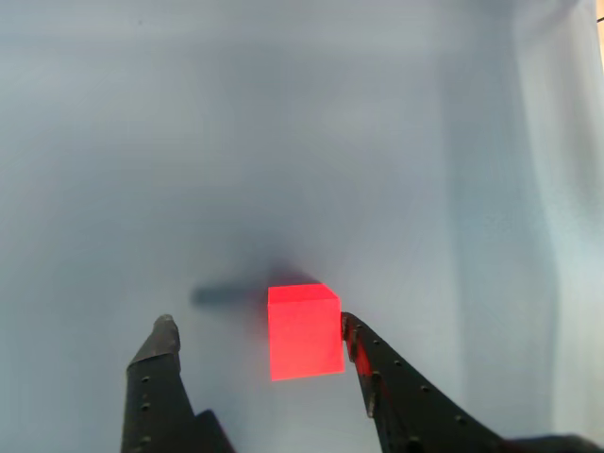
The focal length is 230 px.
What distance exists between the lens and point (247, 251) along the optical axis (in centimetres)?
14.5

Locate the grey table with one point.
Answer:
(283, 113)

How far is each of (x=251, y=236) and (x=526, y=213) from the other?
19.7 cm

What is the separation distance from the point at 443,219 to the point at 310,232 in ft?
0.303

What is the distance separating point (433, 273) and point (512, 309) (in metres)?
0.069

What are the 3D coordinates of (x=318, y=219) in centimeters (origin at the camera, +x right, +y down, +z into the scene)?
(1.5, -0.4, 14.9)

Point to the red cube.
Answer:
[305,329]

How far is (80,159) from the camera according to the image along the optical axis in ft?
0.434

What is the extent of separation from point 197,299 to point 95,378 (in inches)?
2.94

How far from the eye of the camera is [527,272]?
0.168 metres

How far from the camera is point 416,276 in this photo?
0.158m

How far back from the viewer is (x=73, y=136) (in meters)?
0.131

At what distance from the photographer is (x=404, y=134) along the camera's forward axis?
0.154 metres

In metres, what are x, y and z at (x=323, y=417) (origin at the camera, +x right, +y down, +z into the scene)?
(0.018, 0.125, 0.152)

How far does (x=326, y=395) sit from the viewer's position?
152 mm

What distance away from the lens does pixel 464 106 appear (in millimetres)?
159
